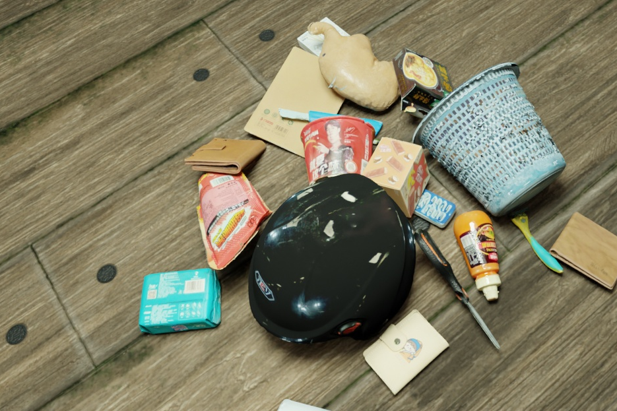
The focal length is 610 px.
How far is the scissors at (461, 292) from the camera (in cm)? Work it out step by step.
Opposite edges: (419, 219), (495, 347)
Physical size across the line of sight ~ 24.4 cm
Apparent size = sqrt((495 - 419)**2 + (347 - 219)**2) = 149 px
Distance from the camera = focal length * physical size / apparent size = 610 * 24.4 / 149 = 99.9 cm
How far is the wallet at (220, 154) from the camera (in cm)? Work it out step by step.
Opposite edges: (184, 161), (266, 145)
Physical size across the line of sight ~ 15.3 cm
Apparent size = sqrt((266 - 184)**2 + (161 - 145)**2) = 84 px
Distance from the camera = focal length * physical size / apparent size = 610 * 15.3 / 84 = 111.1 cm
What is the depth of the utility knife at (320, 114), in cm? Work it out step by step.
Opposite edges: (279, 109), (381, 128)
Physical size across the line of sight ~ 20.1 cm
Apparent size = sqrt((381 - 279)**2 + (128 - 109)**2) = 104 px
Distance from the camera = focal length * physical size / apparent size = 610 * 20.1 / 104 = 117.9 cm
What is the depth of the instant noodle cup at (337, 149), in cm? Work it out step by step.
Opposite edges: (300, 136), (374, 136)
Physical size across the line of sight ~ 13.2 cm
Apparent size = 374 - 300 = 74 px
Distance from the camera = focal length * physical size / apparent size = 610 * 13.2 / 74 = 108.8 cm
